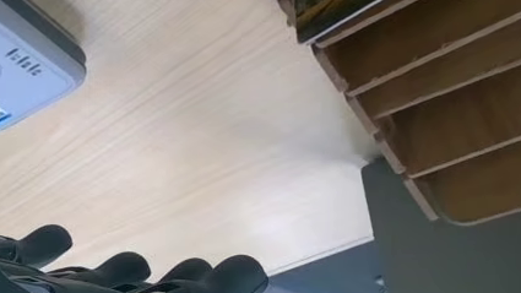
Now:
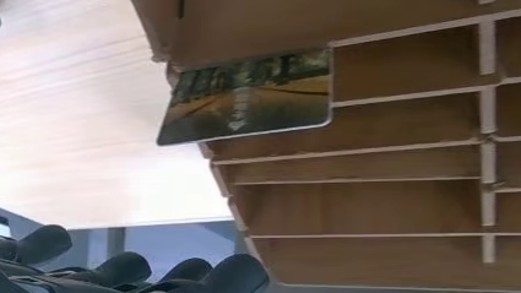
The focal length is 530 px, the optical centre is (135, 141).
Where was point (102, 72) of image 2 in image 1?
[190, 92]
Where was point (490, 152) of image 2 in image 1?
out of view
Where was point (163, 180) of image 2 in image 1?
[274, 211]
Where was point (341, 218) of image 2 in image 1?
[511, 120]
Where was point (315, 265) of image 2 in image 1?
[496, 191]
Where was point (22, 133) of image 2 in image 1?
[122, 190]
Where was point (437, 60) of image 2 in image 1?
out of view
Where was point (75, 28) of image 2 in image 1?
[156, 47]
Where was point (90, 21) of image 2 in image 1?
[169, 34]
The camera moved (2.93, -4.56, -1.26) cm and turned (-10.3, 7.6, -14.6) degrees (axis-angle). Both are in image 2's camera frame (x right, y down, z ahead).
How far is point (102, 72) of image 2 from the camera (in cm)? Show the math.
Match in image 1: (190, 92)
Lens distortion: small
With the camera's turn undone = (190, 92) rotated by (10.3, -7.6, 14.6) degrees = (144, 2)
Parallax in y = 2 - 72 = -70 px
Pixels from centre = 2 - 141 = -139 px
Depth = (focal length * move down - pixels from centre * move ahead) / parallax = (530 * (-4.56) - (-139) * (-1.26)) / (-70) = (-2416.8 - 175.14) / (-70) = -2591.94 / (-70) = 37.0 cm
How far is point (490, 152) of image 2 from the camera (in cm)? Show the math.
Match in image 1: out of view, so can't triangulate
Estimated depth ~ 17.6 cm
